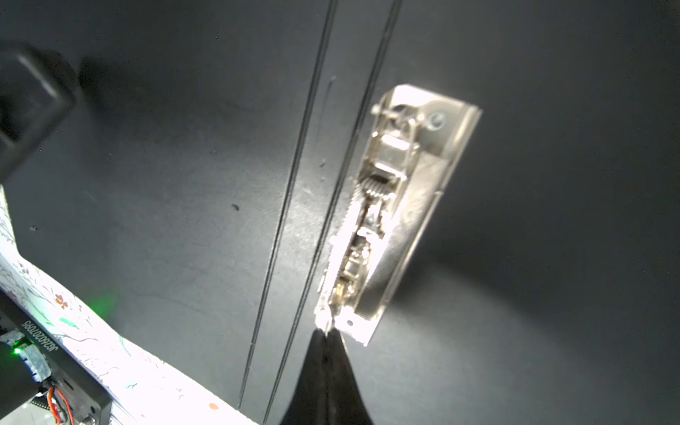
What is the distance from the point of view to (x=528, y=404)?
0.10 metres

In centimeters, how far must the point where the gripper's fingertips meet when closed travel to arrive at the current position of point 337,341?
1.3

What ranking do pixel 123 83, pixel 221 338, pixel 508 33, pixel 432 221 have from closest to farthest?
pixel 508 33 < pixel 432 221 < pixel 123 83 < pixel 221 338

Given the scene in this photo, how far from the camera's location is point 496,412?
10.0cm

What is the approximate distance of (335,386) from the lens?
0.07 metres

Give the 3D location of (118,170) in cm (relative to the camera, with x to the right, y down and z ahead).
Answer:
(-12.1, -2.0, 13.6)

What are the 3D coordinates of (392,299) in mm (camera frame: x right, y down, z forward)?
(27, 37, 102)

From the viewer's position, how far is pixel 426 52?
0.07m

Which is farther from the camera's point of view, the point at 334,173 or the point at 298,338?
the point at 298,338

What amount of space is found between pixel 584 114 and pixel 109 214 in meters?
0.23

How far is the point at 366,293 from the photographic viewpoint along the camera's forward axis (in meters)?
0.10

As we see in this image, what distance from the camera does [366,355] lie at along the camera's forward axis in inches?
4.51

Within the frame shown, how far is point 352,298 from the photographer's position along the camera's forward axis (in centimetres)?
10.1

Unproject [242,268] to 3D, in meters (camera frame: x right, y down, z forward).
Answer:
(-0.046, 0.030, 0.125)

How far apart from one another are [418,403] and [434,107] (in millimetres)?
122

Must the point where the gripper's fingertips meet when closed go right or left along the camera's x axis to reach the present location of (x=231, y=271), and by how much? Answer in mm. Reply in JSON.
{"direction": "left", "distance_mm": 52}

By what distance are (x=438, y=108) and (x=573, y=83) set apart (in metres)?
0.03

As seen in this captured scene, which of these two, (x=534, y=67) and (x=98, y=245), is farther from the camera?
(x=98, y=245)

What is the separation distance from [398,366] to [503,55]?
0.391ft

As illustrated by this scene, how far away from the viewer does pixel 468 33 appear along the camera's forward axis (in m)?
0.07

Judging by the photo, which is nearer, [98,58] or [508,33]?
[508,33]

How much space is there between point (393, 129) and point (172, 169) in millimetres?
110

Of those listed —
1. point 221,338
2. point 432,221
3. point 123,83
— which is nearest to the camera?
point 432,221

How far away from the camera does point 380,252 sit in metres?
0.09

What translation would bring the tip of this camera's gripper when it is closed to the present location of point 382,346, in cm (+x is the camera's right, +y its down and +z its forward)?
(2.6, 1.0, 1.6)

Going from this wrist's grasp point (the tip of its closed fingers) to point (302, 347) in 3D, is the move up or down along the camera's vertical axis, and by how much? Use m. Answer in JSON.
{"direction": "down", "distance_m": 0.019}
